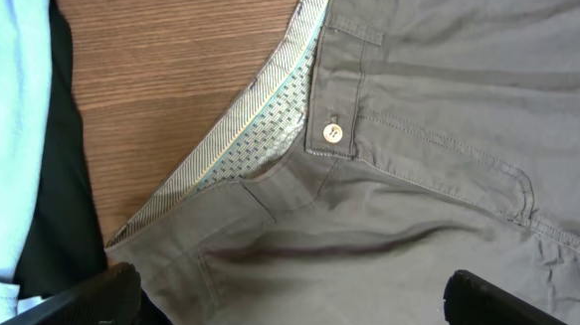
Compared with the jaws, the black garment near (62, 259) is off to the left.
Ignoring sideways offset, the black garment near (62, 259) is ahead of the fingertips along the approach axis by 118 mm.
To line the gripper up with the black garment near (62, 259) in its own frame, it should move 178 mm left and 100 mm down.
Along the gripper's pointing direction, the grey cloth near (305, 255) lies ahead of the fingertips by 144 mm.
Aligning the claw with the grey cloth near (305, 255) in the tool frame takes 10 mm right and 118 mm down.
